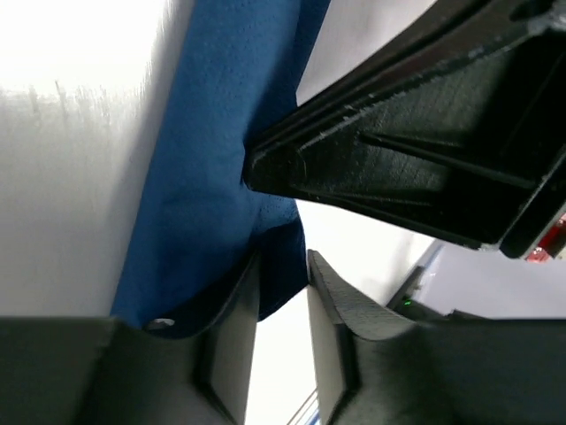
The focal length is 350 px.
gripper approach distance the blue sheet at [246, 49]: 0.015 meters.
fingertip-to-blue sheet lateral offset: 0.006 meters left.
